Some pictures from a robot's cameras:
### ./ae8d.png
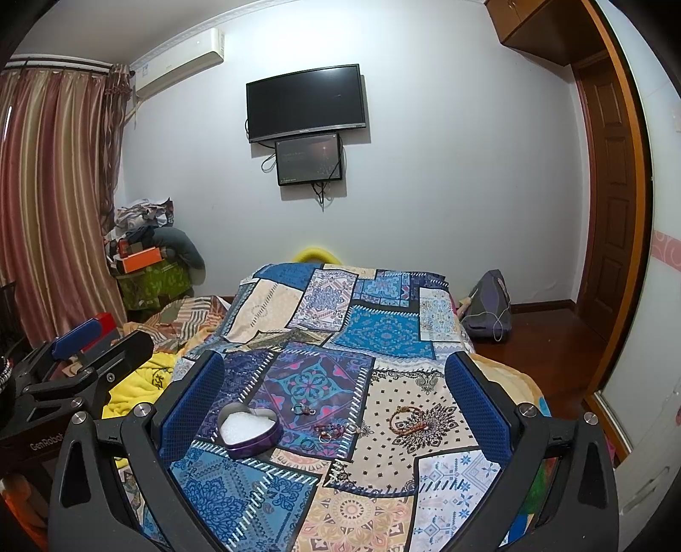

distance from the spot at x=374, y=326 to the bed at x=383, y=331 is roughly 4 cm
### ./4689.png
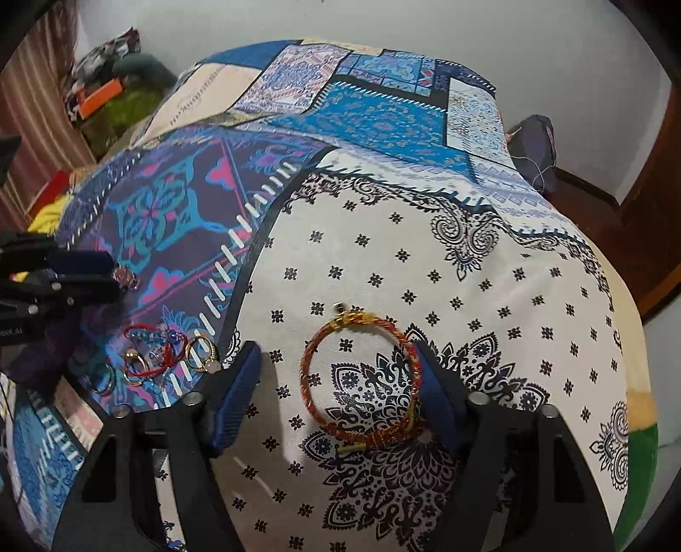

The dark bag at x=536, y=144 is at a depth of 81 cm.
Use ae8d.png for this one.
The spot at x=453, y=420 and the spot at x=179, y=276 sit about 191 cm from each other.
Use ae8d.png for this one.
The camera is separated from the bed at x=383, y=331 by 74 cm.
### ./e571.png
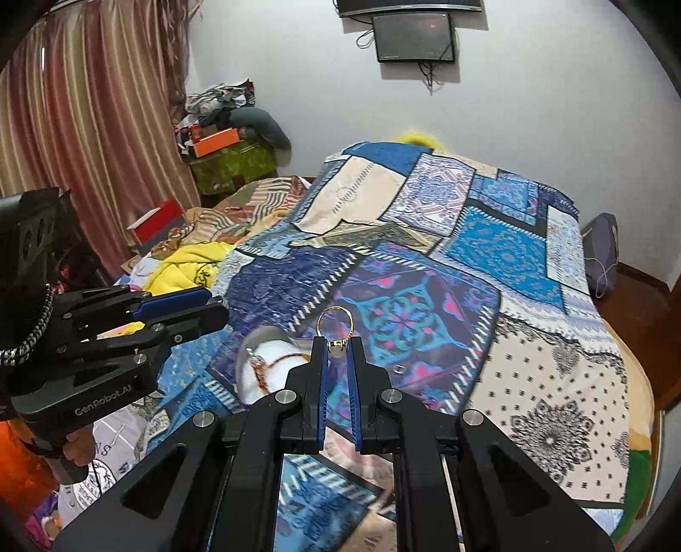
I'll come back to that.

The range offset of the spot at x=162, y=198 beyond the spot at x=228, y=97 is 21 cm.
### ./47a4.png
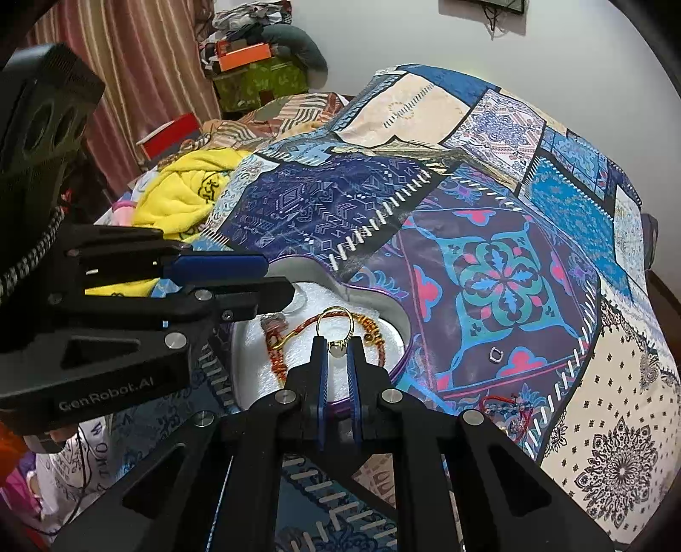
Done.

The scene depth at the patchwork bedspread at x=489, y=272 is 17 cm.
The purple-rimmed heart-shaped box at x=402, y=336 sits 13 cm from the camera.
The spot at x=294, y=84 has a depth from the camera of 126 cm.
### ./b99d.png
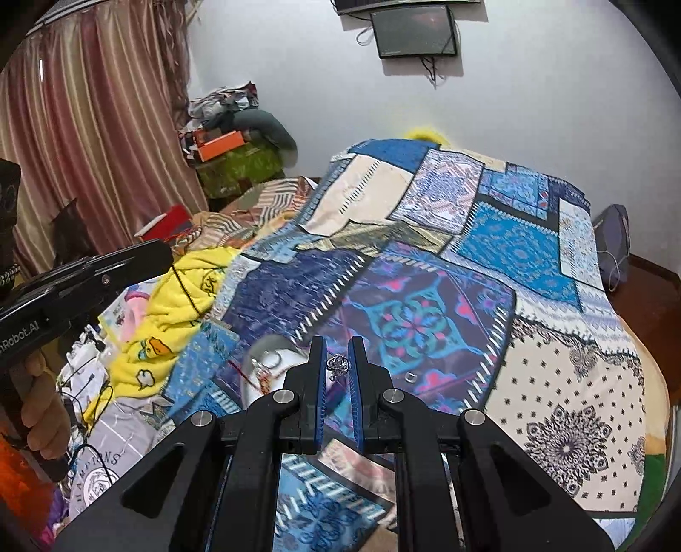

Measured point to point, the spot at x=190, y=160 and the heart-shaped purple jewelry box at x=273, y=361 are 175 cm apart.
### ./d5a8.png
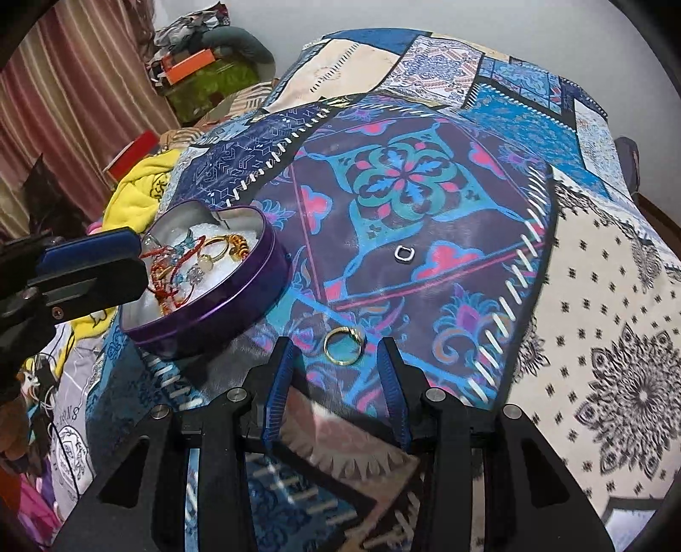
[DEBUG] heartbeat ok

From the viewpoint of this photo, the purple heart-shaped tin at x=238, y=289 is 12 cm away.
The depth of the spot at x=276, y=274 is 13 cm.
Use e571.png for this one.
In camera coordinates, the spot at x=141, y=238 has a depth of 97 cm.
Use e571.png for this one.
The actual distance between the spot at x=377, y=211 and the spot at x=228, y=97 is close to 143 cm.
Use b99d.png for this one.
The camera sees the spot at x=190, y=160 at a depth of 145 cm.
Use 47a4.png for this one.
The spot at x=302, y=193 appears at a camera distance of 23 cm.
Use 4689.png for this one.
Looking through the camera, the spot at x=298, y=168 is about 17 cm away.
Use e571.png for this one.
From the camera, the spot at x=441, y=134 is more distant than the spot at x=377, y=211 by 54 cm.
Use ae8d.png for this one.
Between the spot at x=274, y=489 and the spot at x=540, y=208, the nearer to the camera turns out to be the spot at x=274, y=489.
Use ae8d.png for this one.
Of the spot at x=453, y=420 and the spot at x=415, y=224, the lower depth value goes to the spot at x=453, y=420.
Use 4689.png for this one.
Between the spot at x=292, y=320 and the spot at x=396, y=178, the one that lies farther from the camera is the spot at x=396, y=178.
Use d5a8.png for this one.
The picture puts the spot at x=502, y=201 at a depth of 13 cm.
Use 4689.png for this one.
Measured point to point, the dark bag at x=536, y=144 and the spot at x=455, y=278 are 127 cm apart.
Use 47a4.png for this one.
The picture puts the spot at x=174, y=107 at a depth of 116 cm.
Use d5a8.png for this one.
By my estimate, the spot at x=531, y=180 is 14 cm from the camera.
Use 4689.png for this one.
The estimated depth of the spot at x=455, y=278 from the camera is 13 cm.
